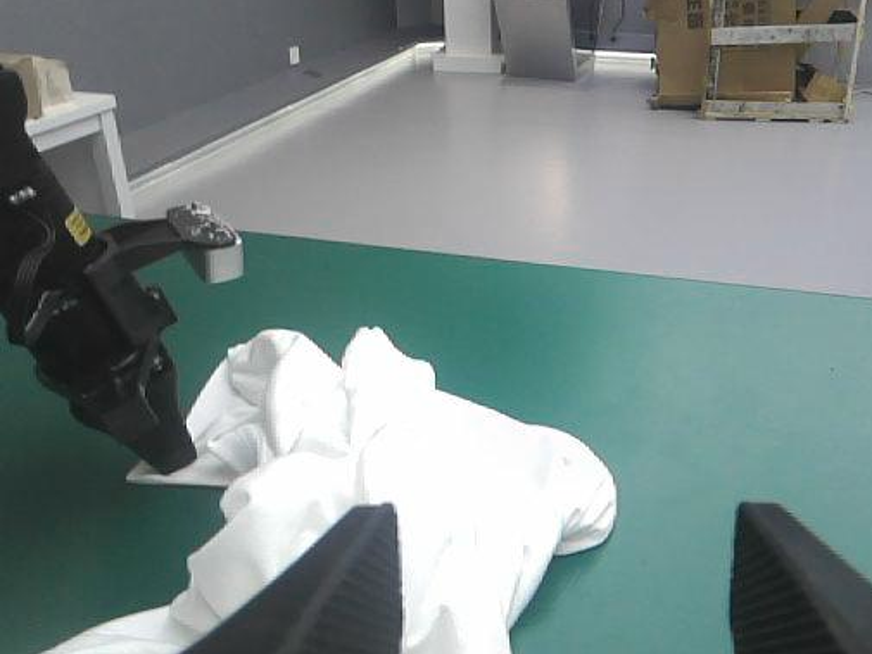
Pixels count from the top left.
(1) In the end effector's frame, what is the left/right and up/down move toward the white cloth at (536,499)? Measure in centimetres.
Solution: left 1.1, down 17.8
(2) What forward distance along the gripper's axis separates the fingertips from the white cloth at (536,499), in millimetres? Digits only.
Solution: 308
